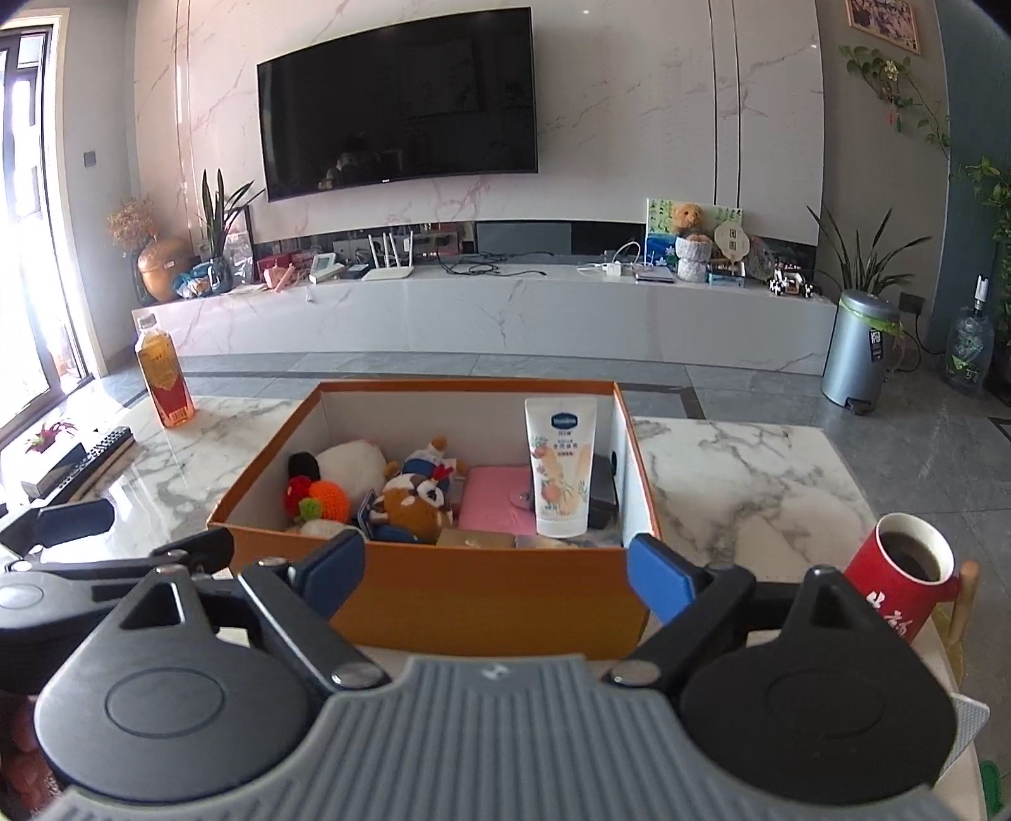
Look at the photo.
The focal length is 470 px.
Depth estimate for the pink pouch, please. Say it as you would aloud.
forty-three centimetres
Not the length, the width: how wide is the lotion tube? Say it as you would aloud.
five centimetres
Guess the length of the lotion tube. Say it as you would aloud.
twelve centimetres
Can you measure the pink pouch @ x=496, y=505 to the plush toys @ x=379, y=486? Say it as you would aloud.
eleven centimetres
